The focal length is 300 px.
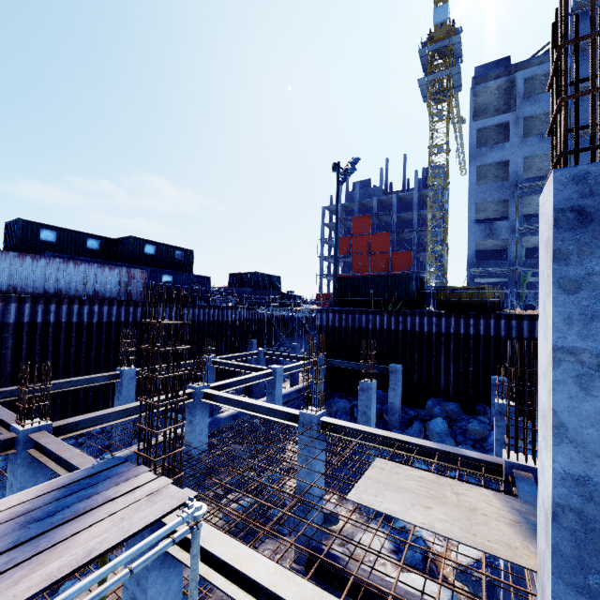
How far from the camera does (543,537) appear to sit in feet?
7.54

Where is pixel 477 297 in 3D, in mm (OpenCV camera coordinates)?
(10891, -144, 18391)

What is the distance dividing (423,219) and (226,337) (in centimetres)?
5231

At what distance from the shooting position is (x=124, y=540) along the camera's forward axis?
2258 mm

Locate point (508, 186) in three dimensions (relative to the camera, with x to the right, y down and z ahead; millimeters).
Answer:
(20925, -11426, 30094)

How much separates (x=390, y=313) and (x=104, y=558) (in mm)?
18659

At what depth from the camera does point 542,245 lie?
2.47 metres

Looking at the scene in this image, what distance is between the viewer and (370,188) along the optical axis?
6694 centimetres

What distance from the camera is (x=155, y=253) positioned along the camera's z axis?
83.0ft

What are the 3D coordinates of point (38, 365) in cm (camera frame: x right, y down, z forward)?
(-1293, 323, 1485)

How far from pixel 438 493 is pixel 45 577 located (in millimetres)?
5376

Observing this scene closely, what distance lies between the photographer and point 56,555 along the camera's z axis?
82.6 inches

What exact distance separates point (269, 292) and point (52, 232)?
23.3 meters

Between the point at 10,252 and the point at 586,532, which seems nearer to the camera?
the point at 586,532

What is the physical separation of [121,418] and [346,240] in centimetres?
5807

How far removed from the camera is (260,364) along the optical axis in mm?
22234

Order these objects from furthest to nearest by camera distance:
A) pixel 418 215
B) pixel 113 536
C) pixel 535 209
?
pixel 418 215, pixel 535 209, pixel 113 536

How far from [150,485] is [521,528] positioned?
514 cm

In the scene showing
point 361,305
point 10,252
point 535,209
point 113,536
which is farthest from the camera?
point 535,209

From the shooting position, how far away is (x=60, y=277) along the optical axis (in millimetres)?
17562

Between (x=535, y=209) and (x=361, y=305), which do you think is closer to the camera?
(x=361, y=305)

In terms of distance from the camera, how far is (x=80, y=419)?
800 cm

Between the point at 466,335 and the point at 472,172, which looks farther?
the point at 472,172
